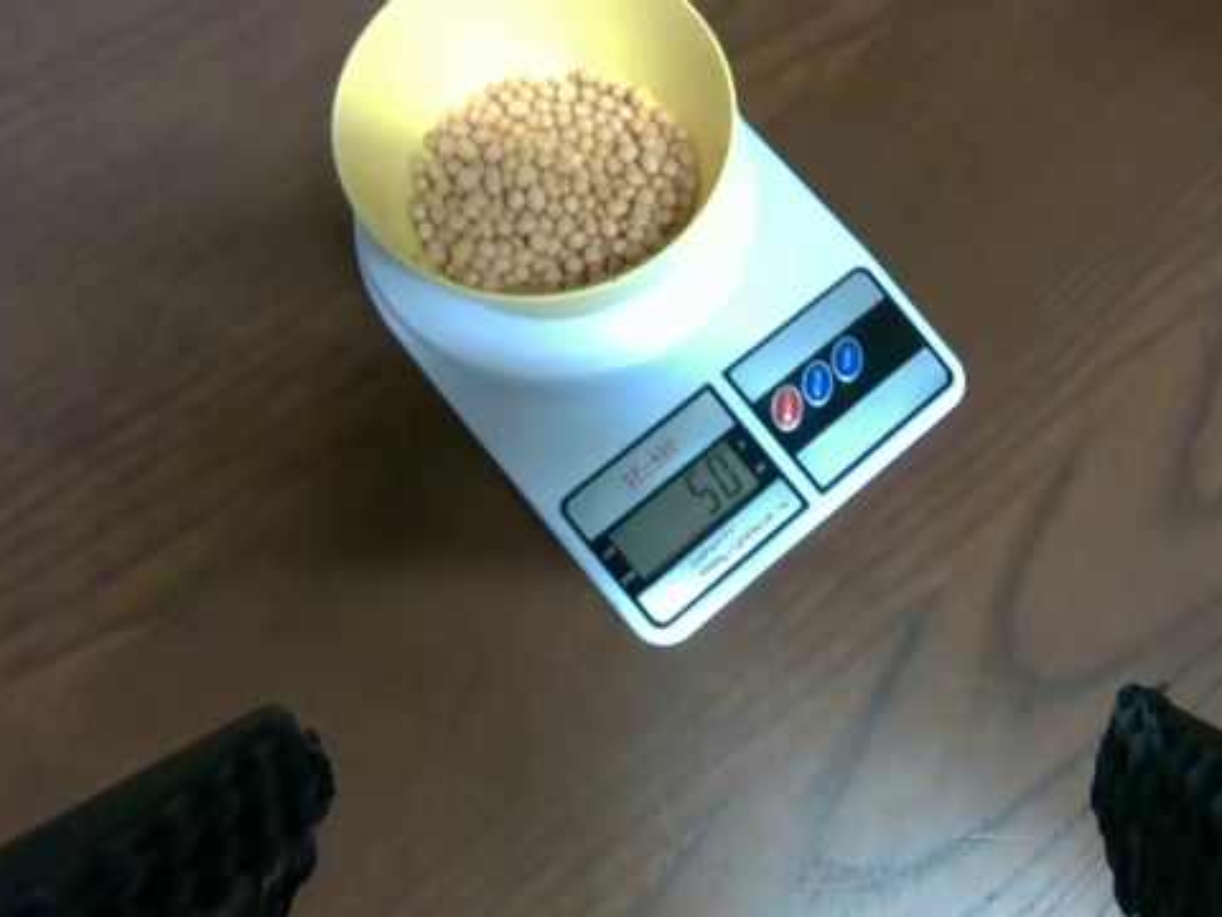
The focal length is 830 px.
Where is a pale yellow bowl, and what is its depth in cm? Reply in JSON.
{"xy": [439, 47], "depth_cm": 26.7}
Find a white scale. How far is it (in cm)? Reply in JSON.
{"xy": [688, 434], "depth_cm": 28.8}
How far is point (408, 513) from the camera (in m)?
0.297
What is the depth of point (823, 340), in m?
0.300
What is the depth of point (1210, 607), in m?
0.305
